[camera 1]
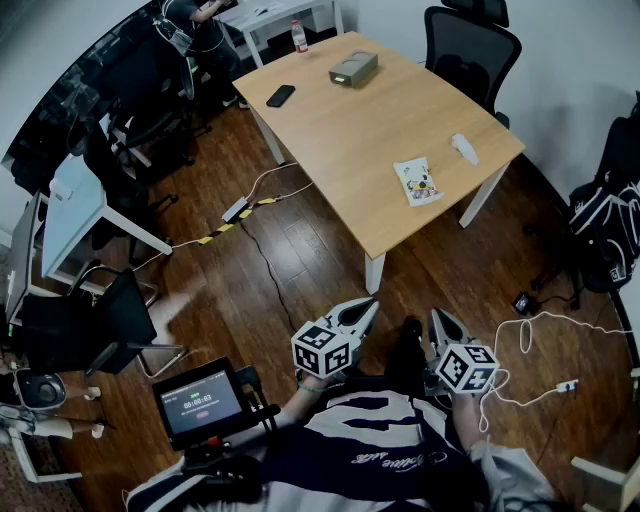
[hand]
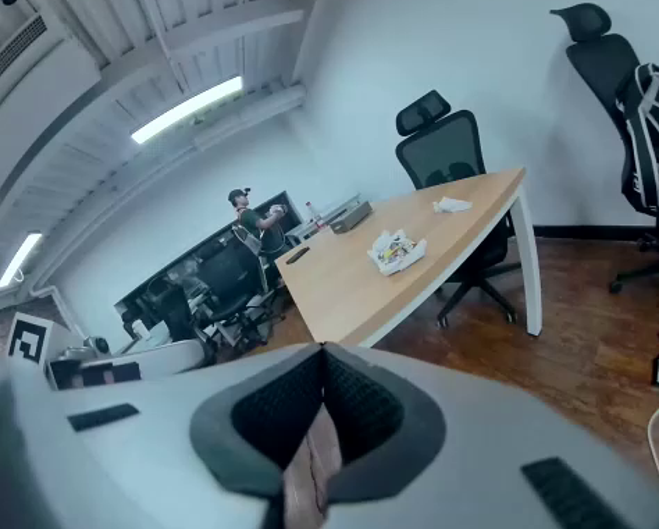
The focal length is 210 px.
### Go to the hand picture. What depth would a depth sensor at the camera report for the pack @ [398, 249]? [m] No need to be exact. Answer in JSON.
{"result_m": 0.5}

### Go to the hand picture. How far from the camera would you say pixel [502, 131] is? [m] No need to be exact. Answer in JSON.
{"result_m": 1.0}

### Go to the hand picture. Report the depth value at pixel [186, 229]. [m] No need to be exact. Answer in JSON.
{"result_m": 2.8}

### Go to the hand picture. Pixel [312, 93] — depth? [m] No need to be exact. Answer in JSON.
{"result_m": 2.3}

